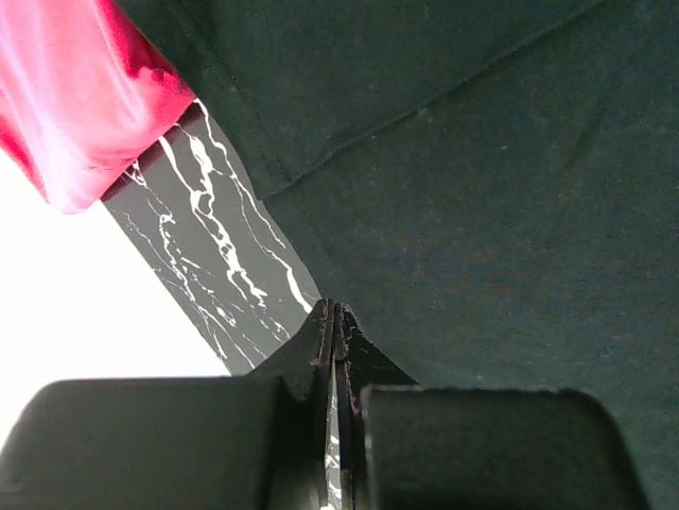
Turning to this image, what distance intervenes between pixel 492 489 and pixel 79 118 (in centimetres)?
24.4

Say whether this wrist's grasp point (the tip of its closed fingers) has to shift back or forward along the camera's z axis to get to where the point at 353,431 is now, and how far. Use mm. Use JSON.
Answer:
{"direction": "back", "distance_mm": 101}

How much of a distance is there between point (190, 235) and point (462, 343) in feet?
0.62

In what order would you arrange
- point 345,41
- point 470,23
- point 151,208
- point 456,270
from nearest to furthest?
point 470,23
point 345,41
point 456,270
point 151,208

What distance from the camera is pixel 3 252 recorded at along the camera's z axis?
0.32 m

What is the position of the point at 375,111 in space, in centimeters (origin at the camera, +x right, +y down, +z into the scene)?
(1.3, -5.8, 16.3)

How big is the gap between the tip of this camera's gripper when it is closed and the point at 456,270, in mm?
66

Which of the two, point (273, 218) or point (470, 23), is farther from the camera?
point (273, 218)

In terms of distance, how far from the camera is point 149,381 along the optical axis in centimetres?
3.5

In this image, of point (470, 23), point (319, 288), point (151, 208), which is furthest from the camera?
point (151, 208)

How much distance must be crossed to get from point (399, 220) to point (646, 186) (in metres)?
0.09

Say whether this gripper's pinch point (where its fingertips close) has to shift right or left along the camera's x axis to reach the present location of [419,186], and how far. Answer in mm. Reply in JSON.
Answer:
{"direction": "right", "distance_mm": 34}

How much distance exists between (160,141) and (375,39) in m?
0.15

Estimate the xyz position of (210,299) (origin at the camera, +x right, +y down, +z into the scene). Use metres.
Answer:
(-0.100, 0.031, 0.315)

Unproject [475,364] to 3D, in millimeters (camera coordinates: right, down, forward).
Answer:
(68, 54, 210)

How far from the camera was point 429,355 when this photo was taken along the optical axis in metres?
0.22

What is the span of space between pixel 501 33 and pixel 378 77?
4.5 cm

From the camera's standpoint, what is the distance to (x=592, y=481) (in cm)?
3.0

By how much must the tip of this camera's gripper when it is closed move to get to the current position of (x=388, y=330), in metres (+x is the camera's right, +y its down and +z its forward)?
(0.028, 0.021, 0.080)

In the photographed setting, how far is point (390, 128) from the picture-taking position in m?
0.16

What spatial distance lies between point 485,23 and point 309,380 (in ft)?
0.40

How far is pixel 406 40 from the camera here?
14.3cm

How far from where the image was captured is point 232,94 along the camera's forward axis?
19.0 centimetres

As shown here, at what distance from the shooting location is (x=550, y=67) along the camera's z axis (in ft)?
0.41

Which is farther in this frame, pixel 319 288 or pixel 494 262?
pixel 319 288

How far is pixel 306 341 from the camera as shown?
0.337ft

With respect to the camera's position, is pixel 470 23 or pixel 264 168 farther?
pixel 264 168
